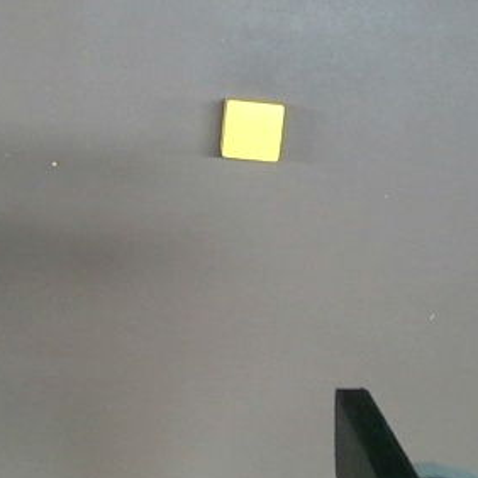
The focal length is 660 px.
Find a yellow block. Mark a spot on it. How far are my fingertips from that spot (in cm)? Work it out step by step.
Where the fingertips would meet: at (142, 402), depth ≈ 16.4 cm
Yellow block: at (251, 122), depth ≈ 56.8 cm
Forward = object depth - fingertip depth = 56.8 - 16.4 = 40.4 cm
Right of the fingertips ≈ 6.8 cm
Down from the fingertips ≈ -9.5 cm
Distance = √(forward² + right² + down²) = √(40.4² + 6.8² + (-9.5)²) = 42.1 cm
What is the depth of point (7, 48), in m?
0.61
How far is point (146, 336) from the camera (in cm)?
64.7
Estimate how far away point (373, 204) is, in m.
0.62
